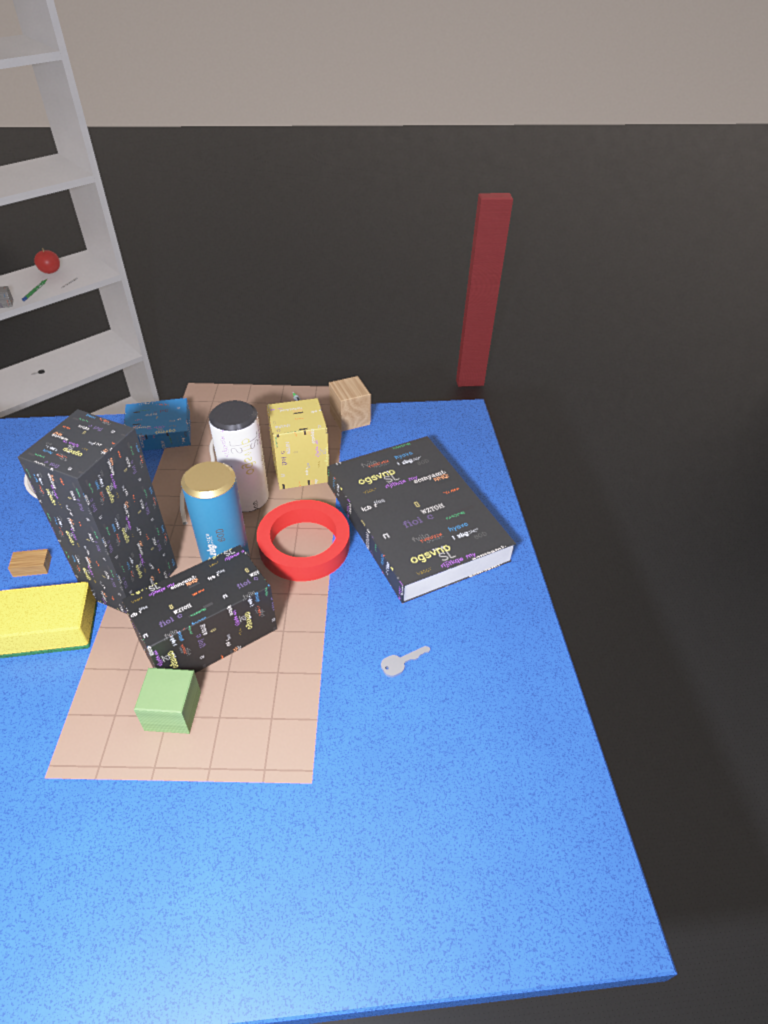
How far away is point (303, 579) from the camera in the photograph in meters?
0.745

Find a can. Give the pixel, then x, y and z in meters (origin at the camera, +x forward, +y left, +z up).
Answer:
(214,508), at (0.663, 0.167, 0.003)

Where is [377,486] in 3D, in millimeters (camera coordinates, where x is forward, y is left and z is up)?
(812, 8, 31)

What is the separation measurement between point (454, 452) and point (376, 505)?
0.173m

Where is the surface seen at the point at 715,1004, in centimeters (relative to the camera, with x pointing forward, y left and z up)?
(119.5, -58.9, -87.5)

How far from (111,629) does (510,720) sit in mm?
414

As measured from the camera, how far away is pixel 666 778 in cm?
147.8

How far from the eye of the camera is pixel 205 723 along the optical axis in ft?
2.060

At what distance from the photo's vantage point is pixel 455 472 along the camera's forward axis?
83.3cm

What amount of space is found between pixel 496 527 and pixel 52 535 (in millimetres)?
517

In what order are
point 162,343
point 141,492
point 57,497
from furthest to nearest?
point 162,343, point 141,492, point 57,497

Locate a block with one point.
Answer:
[30,562]

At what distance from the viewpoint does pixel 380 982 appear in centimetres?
49.1

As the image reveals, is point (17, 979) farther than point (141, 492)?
No

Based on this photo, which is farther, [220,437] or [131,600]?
[220,437]

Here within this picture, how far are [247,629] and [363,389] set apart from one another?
1.273 feet

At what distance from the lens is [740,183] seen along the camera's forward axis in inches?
157.28

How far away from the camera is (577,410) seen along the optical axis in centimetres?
240.2

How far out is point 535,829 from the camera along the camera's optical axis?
1.867 feet
